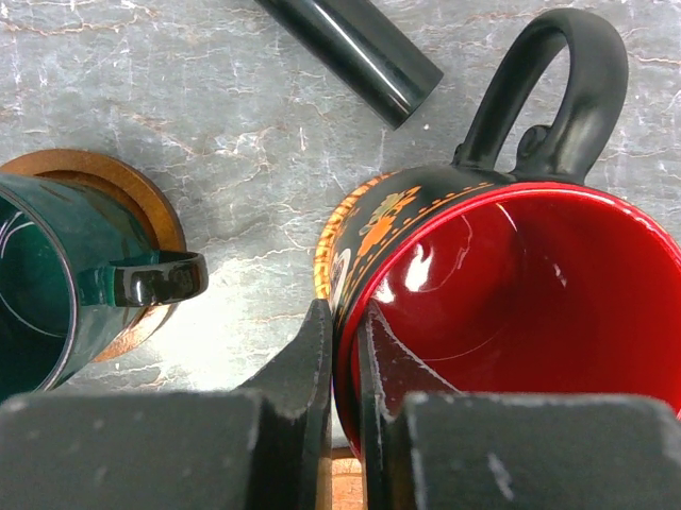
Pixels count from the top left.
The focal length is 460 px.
Query: What's nearer the camera in this picture, the surface at column 73, row 237 or the surface at column 43, row 332?
A) the surface at column 43, row 332 B) the surface at column 73, row 237
Result: B) the surface at column 73, row 237
Query: Range to the surface at column 215, row 353?
A) 253 mm B) 89 mm C) 150 mm D) 53 mm
Result: A) 253 mm
Query: Quick one: depth of the surface at column 55, row 230?
A) 227 mm B) 153 mm
Result: B) 153 mm
Query: How far back from the lens is the surface at column 666, row 389?
A) 86 mm B) 41 mm C) 59 mm D) 124 mm
Result: D) 124 mm
Query: Compute the depth of the surface at column 651, row 189 in camera coordinates.
A) 250 mm B) 160 mm
Result: A) 250 mm
Query: Please report the distance between the lens and the surface at column 6, row 166.
A) 111 mm B) 228 mm C) 470 mm
Result: B) 228 mm
